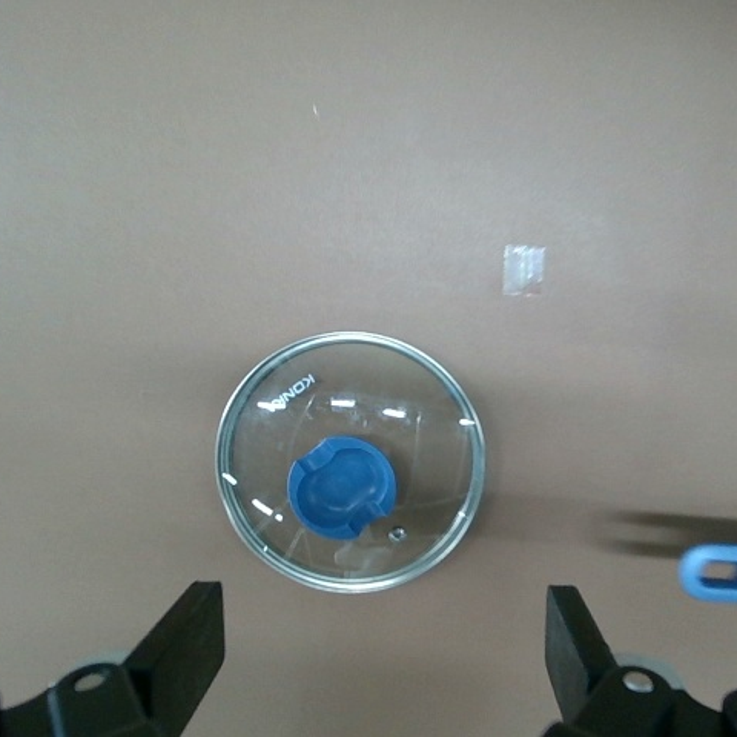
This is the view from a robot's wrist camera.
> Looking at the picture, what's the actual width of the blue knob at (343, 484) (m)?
0.059 m
